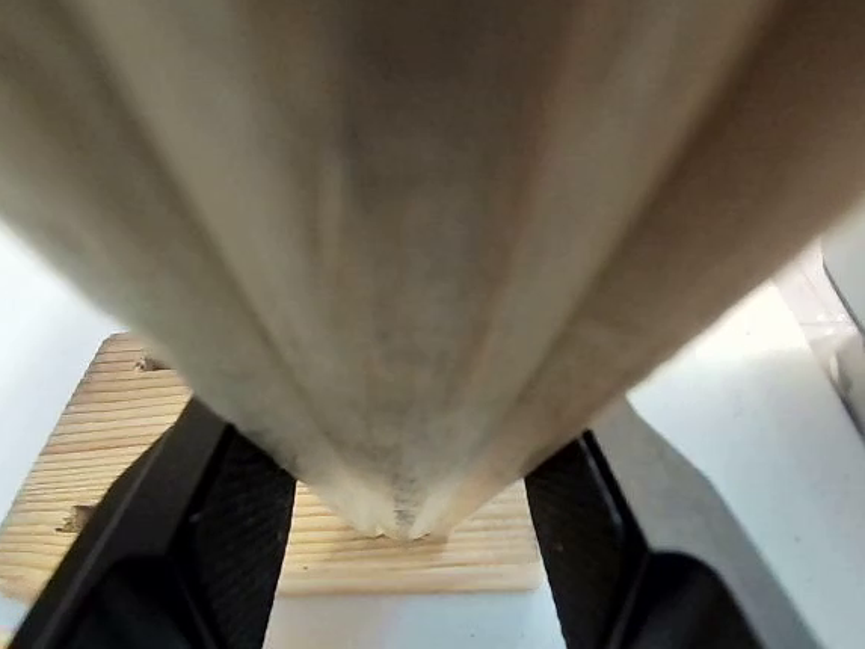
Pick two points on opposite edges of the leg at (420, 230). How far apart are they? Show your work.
Actual span: about 7.9 cm
Endpoints: (14, 230), (826, 230)
Apparent span = 826 - 14 = 812 px
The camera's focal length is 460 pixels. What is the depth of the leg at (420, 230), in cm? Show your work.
Distance from the camera = focal length * actual span / apparent span = 460 * 7.9 / 812 = 4.5 cm
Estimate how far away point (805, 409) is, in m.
0.21
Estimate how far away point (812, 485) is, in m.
0.19
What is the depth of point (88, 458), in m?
0.18
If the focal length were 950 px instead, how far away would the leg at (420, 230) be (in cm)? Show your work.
Distance from the camera = focal length * actual span / apparent span = 950 * 7.9 / 812 = 9.2 cm
